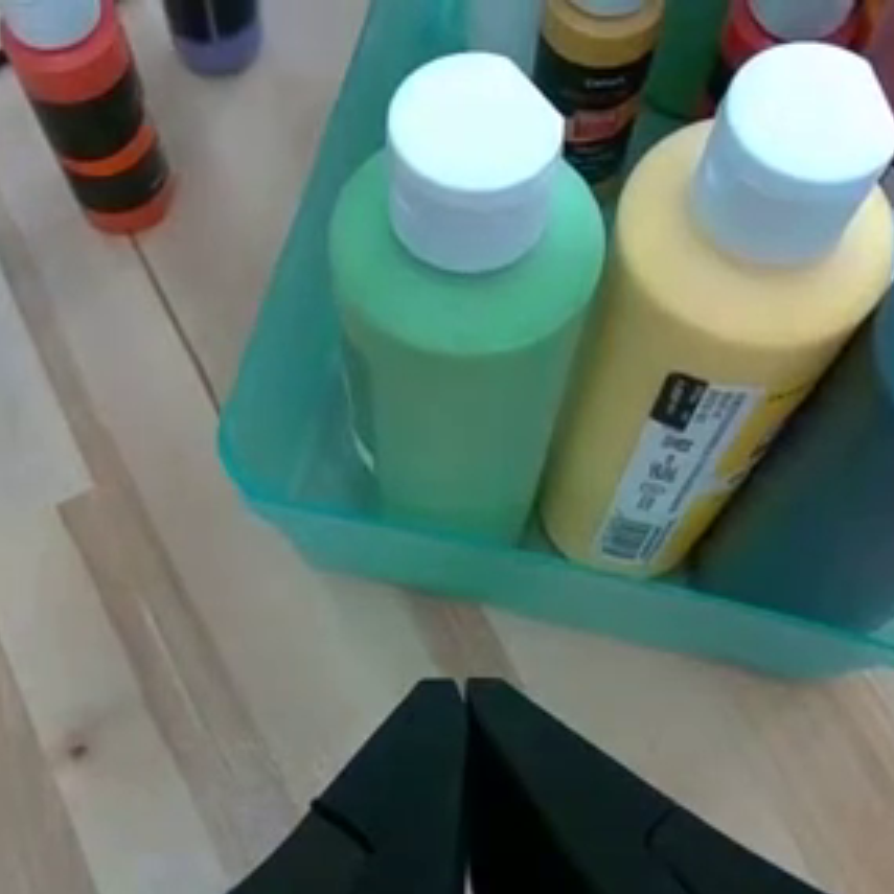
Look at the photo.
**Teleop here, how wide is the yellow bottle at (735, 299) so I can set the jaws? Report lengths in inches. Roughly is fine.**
2 inches.

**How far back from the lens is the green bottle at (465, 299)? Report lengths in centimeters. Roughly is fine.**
17 centimeters.

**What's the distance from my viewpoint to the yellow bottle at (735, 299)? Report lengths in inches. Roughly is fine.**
7 inches.

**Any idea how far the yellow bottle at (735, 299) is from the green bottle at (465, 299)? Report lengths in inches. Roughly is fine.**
2 inches.

